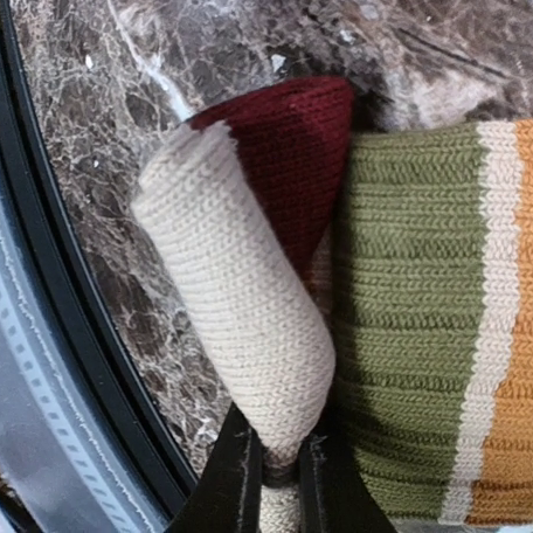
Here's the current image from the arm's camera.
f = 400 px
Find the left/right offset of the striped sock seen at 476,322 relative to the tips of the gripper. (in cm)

right: 3.4 cm

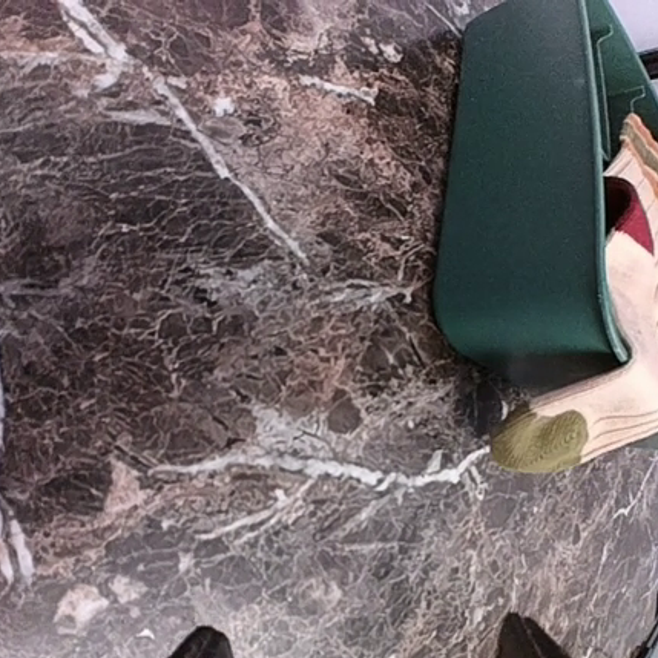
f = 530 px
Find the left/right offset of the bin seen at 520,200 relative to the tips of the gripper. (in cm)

right: 6.4 cm

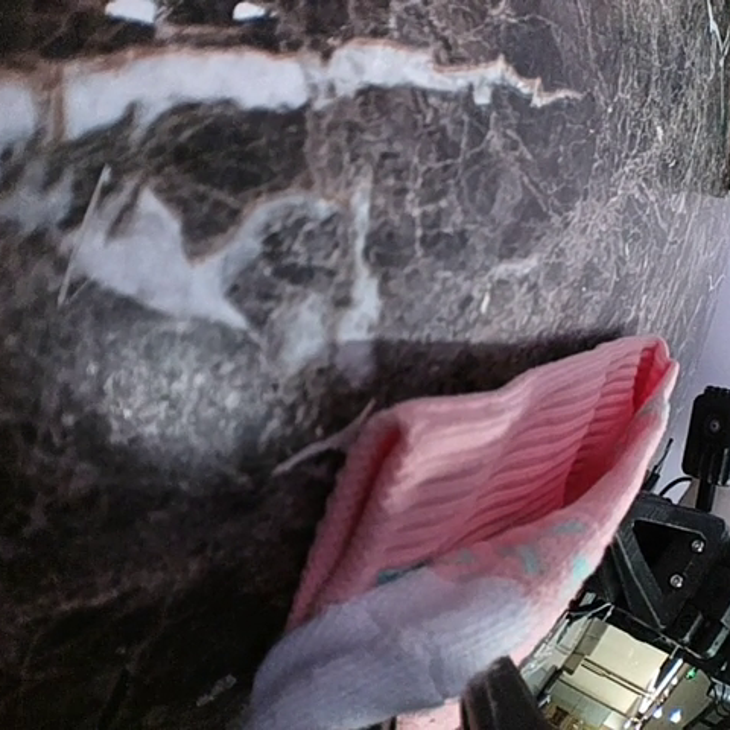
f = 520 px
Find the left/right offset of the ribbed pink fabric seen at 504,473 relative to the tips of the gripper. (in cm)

right: 1.6 cm

